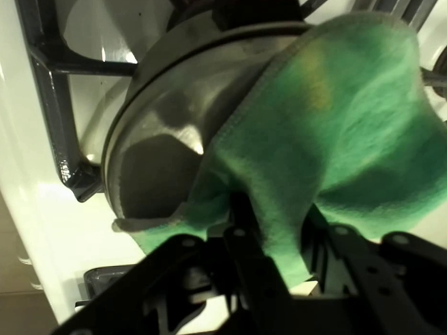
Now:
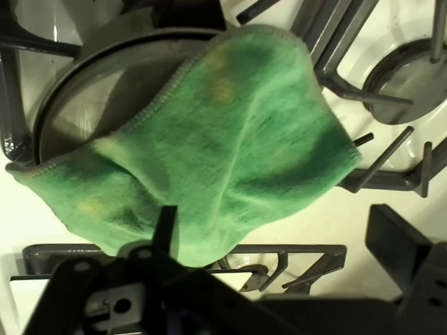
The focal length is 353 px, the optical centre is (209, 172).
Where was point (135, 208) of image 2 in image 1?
hidden
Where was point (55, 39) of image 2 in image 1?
[104, 59]
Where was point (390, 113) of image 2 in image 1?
out of view
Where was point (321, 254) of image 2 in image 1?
hidden
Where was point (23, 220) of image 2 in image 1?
[83, 245]
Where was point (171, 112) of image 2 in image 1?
[255, 124]
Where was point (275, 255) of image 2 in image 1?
hidden
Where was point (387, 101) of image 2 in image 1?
out of view
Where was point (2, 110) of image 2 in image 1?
[57, 138]
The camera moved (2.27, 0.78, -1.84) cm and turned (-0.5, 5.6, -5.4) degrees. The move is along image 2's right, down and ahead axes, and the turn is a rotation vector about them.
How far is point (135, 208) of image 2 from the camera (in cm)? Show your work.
Match in image 1: hidden, so can't triangulate
Estimated depth ~ 18.5 cm
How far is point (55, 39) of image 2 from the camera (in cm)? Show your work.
Match in image 1: (104, 59)
Lens distortion: small
With the camera's turn undone = (104, 59) rotated by (0.5, -5.6, 5.4) degrees = (77, 40)
Disparity in x = 77 - 55 = 22 px
Pixels from centre = 77 - 209 = -132 px
Depth = (focal length * move right - pixels from centre * move ahead) / disparity = (353 * 2.27 - (-132) * (-1.84)) / 22 = (801.31 - 242.88) / 22 = 558.43 / 22 = 25.4 cm
